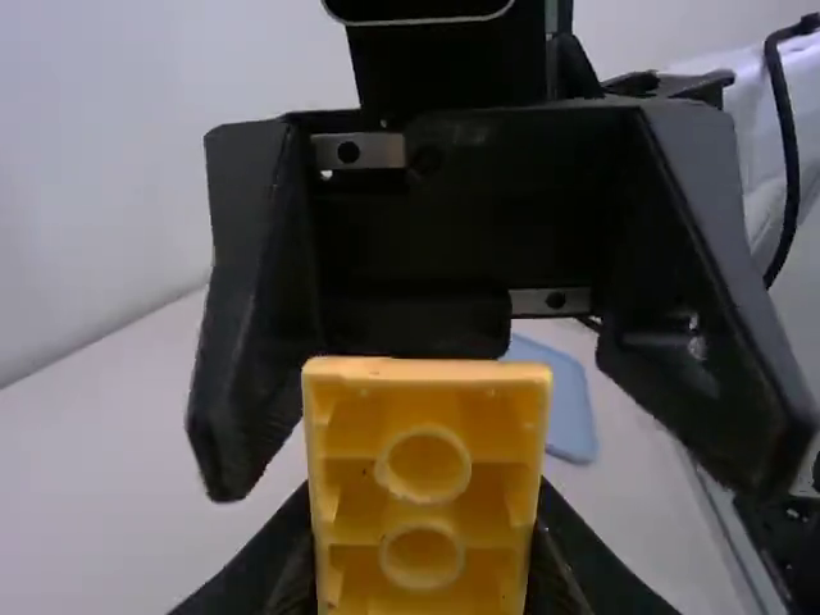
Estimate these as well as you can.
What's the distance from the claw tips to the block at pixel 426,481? 2.6 centimetres.
